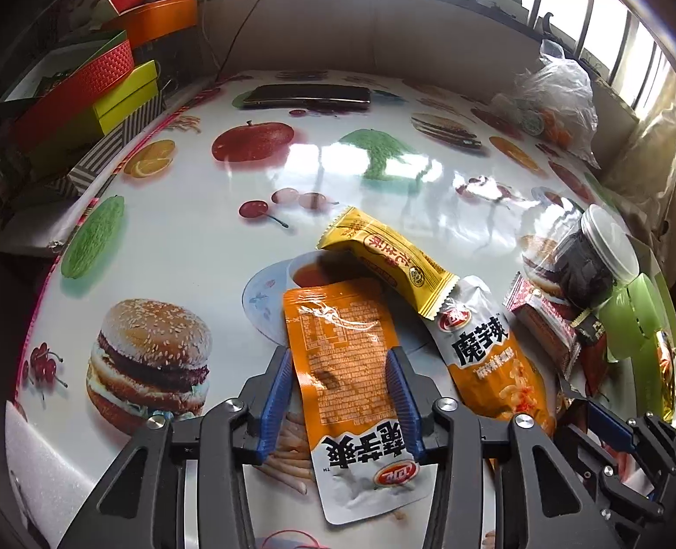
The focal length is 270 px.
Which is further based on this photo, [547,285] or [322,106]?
[322,106]

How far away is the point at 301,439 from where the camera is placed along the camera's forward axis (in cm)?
10.6

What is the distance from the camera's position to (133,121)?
0.25 m

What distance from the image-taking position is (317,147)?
8.88 inches

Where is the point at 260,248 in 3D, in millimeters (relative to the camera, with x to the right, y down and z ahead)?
(-48, -16, 161)

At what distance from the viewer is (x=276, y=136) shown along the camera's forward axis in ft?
0.77

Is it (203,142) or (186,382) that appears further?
(203,142)

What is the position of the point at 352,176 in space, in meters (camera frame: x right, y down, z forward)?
(0.011, -0.079, 0.204)

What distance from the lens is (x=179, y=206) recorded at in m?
0.18

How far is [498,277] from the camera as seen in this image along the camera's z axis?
161 millimetres

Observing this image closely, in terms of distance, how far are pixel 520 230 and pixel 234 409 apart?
0.779 ft

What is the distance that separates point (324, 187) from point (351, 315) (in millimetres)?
106

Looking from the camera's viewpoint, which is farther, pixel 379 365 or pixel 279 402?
pixel 379 365

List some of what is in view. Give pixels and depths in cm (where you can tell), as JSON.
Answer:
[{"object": "orange-and-white snack pouch", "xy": [343, 342], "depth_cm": 12.7}, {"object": "plastic bag", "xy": [552, 99]}, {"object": "fruit-print table", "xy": [187, 238], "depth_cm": 16.2}, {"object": "phone", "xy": [304, 96], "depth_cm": 28.4}]

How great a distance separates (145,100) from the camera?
0.26 meters

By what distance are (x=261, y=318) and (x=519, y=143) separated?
421mm

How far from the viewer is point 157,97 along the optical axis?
28.8cm

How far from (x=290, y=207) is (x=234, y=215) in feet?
0.13
